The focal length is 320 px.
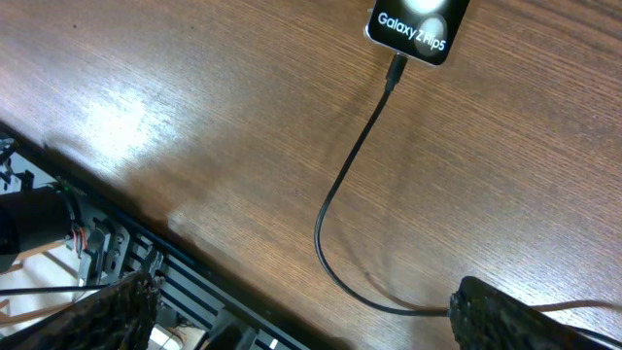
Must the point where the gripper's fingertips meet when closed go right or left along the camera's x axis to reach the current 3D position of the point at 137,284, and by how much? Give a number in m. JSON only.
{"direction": "left", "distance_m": 0.046}

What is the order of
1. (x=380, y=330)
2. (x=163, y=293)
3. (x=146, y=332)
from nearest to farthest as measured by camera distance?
(x=146, y=332)
(x=380, y=330)
(x=163, y=293)

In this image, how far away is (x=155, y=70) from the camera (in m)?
0.32

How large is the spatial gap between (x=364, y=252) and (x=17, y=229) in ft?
1.09

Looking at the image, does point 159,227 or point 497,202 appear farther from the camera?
point 159,227

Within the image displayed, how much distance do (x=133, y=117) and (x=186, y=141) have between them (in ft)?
0.23

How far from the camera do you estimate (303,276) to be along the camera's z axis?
31.0 centimetres

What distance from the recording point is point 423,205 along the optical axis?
0.26m

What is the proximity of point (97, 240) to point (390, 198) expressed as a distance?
30.9cm

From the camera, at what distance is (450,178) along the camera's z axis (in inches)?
9.91

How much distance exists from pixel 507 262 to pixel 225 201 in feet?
0.85

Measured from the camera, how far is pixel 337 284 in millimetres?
298

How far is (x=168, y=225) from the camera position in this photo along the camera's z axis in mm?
353

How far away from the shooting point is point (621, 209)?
0.22m

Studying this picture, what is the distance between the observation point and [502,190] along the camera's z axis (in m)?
0.24

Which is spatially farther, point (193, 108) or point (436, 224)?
point (193, 108)

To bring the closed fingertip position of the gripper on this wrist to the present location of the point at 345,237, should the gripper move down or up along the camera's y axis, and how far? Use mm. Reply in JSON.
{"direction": "down", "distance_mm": 23}

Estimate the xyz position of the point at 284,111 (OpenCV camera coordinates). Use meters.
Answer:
(-0.022, -0.057, 0.286)

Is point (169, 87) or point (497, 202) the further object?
point (169, 87)

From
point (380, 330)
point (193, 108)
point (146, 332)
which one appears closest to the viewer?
point (146, 332)

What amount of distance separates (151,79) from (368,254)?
0.28 metres

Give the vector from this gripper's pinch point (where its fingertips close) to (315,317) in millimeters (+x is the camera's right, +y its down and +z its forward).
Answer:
(7, 109, 220)

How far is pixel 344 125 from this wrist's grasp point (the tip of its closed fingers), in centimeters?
19.5

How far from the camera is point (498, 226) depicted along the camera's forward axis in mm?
247

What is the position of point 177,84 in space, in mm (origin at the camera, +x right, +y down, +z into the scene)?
(-132, -91, 317)

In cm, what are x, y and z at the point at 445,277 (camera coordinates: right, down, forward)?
(11.7, 8.8, 26.7)

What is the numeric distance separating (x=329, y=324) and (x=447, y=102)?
23.1 cm
